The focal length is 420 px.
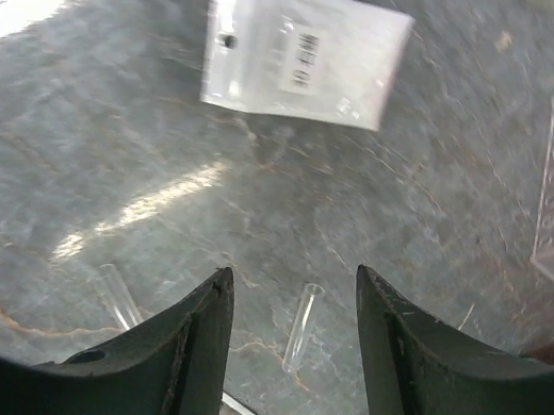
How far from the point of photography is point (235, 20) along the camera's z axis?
19.0 cm

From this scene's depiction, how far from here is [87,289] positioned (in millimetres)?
240

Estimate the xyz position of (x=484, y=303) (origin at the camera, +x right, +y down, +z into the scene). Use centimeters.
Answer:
(16.9, 7.9, 32.7)

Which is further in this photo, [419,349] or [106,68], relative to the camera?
[106,68]

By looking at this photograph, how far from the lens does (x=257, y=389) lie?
12.33 inches

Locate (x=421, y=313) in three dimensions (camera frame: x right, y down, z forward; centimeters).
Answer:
(3.5, 2.6, 9.9)

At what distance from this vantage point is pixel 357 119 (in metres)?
0.23

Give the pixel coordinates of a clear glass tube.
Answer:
(303, 328)

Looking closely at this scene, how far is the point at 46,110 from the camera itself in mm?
193

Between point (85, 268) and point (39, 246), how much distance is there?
0.083 feet

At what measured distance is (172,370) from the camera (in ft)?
0.24

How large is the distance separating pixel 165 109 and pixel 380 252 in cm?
16.2

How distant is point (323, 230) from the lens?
0.26 metres

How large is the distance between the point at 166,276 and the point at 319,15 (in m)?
0.16

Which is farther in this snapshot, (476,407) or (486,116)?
(486,116)

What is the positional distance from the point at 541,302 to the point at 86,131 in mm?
371

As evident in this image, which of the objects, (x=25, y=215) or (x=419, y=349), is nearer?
(x=419, y=349)

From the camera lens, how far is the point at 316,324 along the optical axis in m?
0.29
